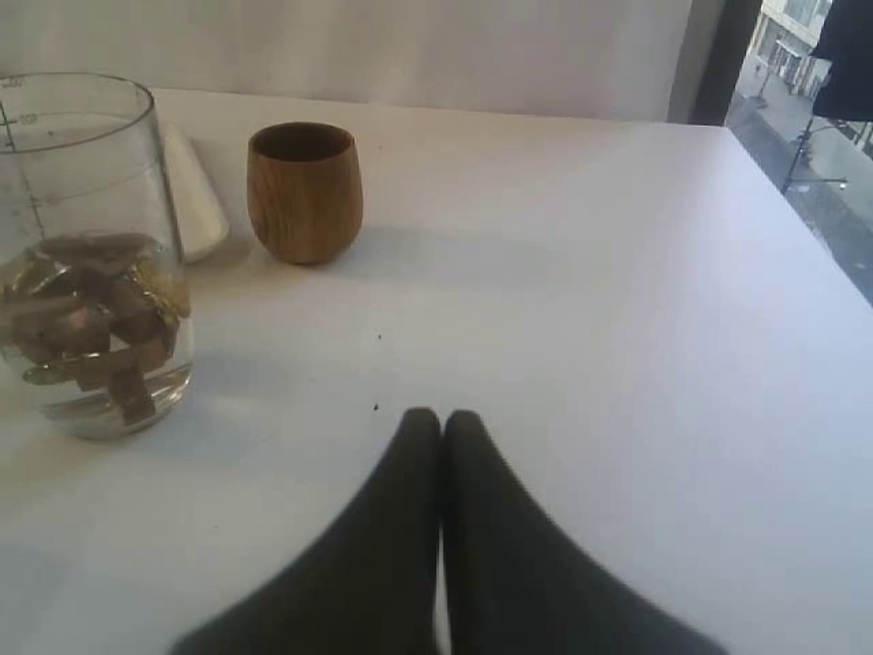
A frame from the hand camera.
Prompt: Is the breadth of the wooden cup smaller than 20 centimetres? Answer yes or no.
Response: yes

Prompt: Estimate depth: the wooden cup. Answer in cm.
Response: 41.2 centimetres

